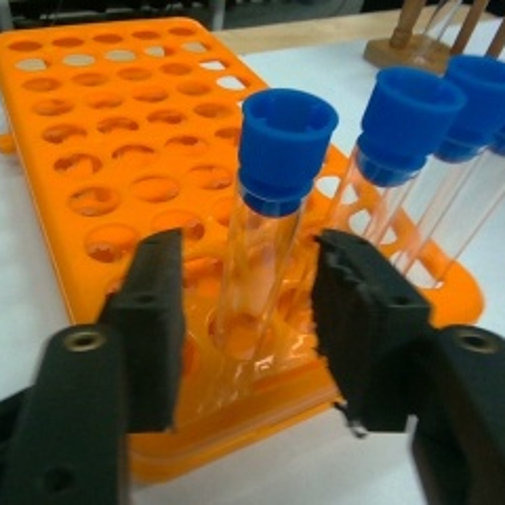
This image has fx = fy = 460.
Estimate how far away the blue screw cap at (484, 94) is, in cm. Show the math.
Actual span ~ 2.0 cm
Endpoints: (479, 149), (489, 57)
Span in pixels = sqrt((489 - 479)**2 + (149 - 57)**2) = 93 px
Distance from the camera = focal length * actual span / span in pixels = 460 * 2.0 / 93 = 9.9 cm
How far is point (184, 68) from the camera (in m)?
0.243
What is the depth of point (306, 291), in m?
0.137
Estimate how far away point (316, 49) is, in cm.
39.5
